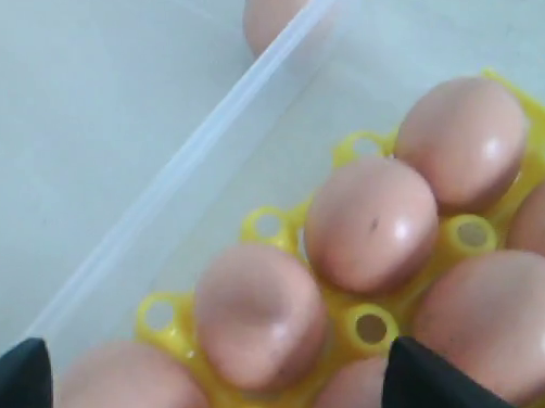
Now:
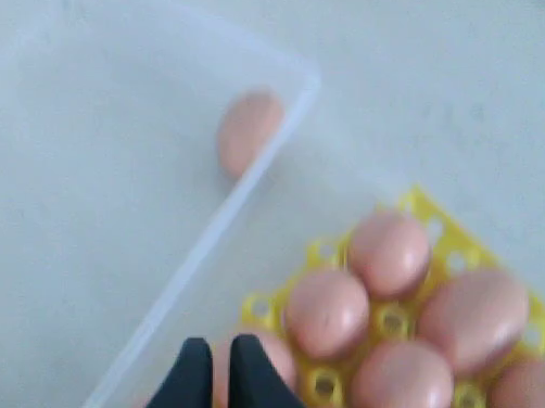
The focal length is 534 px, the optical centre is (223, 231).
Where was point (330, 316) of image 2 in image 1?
[378, 220]
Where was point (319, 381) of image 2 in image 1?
[362, 321]
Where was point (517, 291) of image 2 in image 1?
out of view
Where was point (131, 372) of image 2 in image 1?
[97, 315]
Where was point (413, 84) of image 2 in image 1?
out of view
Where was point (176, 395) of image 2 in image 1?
on the gripper
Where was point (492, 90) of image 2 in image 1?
out of view
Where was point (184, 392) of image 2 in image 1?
on the gripper
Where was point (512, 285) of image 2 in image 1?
out of view
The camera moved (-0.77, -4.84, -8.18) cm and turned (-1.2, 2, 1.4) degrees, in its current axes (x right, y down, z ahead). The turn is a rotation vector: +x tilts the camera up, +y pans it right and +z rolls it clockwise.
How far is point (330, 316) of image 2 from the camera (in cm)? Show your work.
In image 1: (378, 220)
Lens distortion: small
Without the rotation = (378, 220) rotated by (1.2, -2, -1.4) degrees = (358, 205)
Parallax in y = 205 − 316 = -111 px
Pixels from centre = 205 − 231 = -26 px
Depth = (focal length × move down − pixels from centre × move ahead) ÷ parallax = (534 × (-4.84) − (-26) × (-8.18)) ÷ (-111) = (-2584.56 − 212.68) ÷ (-111) = -2797.24 ÷ (-111) = 25.2 cm
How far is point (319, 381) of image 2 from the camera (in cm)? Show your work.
In image 1: (362, 321)
Lens distortion: small
Without the rotation = (362, 321) rotated by (1.2, -2, -1.4) degrees = (344, 306)
Parallax in y = 306 − 381 = -75 px
Pixels from centre = 306 − 231 = 75 px
Depth = (focal length × move down − pixels from centre × move ahead) ÷ parallax = (534 × (-4.84) − 75 × (-8.18)) ÷ (-75) = (-2584.56 − (-613.5)) ÷ (-75) = -1971.06 ÷ (-75) = 26.3 cm
